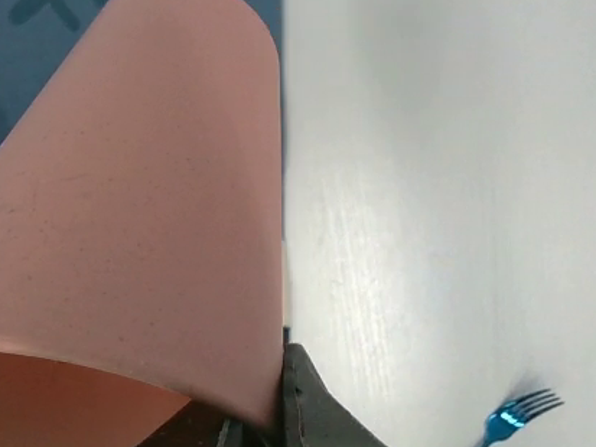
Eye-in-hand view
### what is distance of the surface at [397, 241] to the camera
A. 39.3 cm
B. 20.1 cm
A.

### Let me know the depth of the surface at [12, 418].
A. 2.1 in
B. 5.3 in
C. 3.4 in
B.

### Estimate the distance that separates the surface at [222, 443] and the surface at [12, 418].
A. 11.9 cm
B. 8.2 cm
B.

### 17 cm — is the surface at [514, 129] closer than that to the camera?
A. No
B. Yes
A.

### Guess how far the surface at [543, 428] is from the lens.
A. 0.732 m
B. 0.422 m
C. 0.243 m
B.

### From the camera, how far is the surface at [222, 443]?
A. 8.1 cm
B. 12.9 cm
A.

